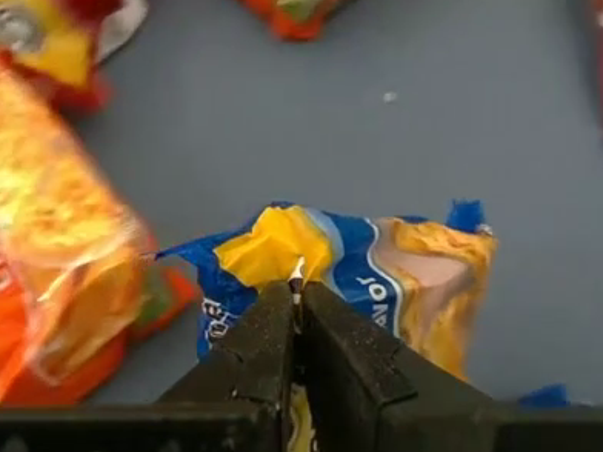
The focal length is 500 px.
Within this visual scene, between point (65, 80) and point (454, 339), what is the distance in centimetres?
17.2

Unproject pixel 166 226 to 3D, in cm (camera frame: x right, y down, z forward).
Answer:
(-5.6, 0.0, 20.3)

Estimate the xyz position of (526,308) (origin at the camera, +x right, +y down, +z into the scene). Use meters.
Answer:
(0.091, 0.033, 0.214)

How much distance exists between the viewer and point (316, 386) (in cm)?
8.9

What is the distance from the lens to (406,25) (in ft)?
0.841

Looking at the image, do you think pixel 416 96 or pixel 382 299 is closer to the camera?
pixel 382 299

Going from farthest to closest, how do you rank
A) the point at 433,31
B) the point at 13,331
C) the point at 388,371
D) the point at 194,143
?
the point at 433,31 > the point at 194,143 > the point at 13,331 > the point at 388,371

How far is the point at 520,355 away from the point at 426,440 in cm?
17.8

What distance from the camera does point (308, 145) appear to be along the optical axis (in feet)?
0.741

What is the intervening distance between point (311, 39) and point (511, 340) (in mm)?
163

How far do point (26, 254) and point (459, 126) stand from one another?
0.192m

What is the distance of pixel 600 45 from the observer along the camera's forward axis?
0.262 meters

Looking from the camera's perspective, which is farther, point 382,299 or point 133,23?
point 133,23

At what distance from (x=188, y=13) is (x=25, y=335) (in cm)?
17.1

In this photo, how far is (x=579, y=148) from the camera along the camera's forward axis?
245 mm

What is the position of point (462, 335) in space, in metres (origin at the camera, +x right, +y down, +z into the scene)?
(0.040, 0.028, 0.132)

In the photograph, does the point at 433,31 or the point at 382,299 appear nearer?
the point at 382,299

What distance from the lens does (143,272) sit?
0.549 ft

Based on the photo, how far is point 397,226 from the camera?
12.7cm

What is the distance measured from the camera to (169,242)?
0.201 meters

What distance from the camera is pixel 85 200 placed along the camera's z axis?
0.168 m

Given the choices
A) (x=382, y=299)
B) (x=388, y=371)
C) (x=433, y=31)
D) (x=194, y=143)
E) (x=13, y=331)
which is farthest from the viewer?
(x=433, y=31)
